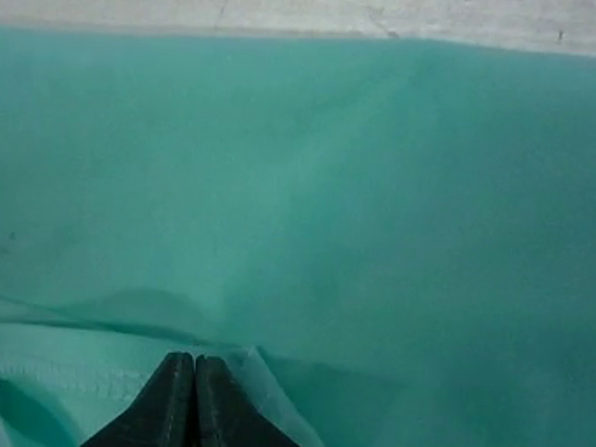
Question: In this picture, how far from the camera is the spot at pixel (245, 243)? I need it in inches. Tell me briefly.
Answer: That's 6.5 in.

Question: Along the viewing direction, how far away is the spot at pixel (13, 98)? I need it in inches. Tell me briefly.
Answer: 7.1 in or so.

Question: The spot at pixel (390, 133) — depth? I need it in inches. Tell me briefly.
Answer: 6.1 in.

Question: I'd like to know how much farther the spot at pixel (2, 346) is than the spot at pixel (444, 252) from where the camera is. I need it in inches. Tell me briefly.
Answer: Just about 1.2 in.

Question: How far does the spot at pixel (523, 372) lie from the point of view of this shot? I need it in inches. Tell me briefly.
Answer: I'd estimate 5.8 in.

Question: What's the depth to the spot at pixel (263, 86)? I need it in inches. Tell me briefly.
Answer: Depth: 6.3 in.

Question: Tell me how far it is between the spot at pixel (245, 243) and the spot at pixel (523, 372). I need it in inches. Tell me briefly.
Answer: approx 2.6 in

